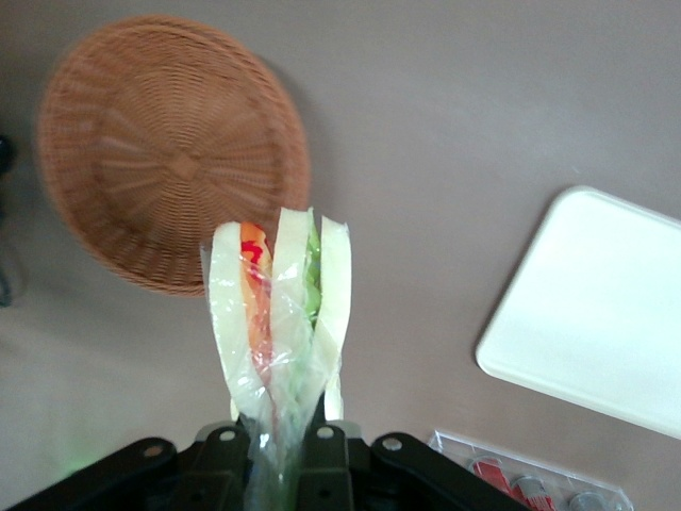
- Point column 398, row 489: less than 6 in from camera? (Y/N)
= Y
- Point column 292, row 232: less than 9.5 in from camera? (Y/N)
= Y
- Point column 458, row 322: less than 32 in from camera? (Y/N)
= Y
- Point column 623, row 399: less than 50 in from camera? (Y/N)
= Y
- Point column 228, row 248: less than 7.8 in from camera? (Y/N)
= Y
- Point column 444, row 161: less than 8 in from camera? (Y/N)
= N
